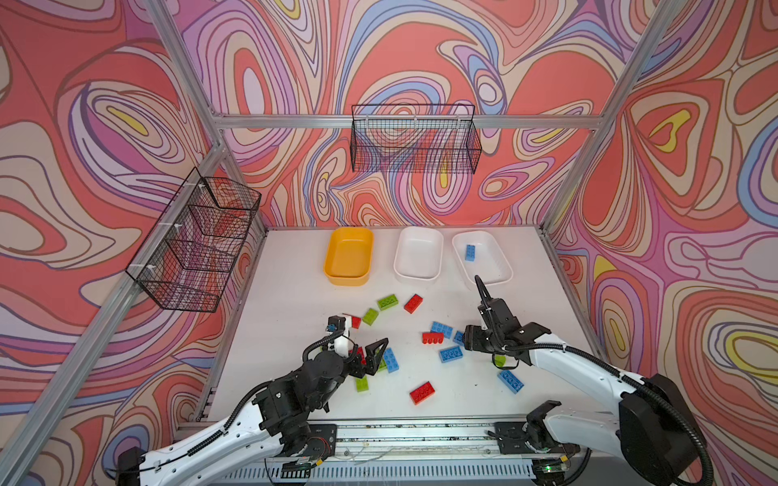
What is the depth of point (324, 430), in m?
0.75
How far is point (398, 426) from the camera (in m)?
0.78
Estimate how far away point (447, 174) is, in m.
1.12
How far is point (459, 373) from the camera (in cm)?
86.2
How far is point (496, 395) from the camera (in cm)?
83.2
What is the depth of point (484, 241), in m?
1.15
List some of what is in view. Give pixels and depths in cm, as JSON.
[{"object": "red lego brick", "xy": [411, 306], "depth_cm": 99.1}, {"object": "red lego brick", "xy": [419, 395], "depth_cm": 80.8}]
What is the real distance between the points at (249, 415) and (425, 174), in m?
0.92
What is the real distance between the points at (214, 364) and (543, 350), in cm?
92.3
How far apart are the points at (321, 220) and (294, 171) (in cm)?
24.2
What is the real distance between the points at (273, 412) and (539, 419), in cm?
55.3
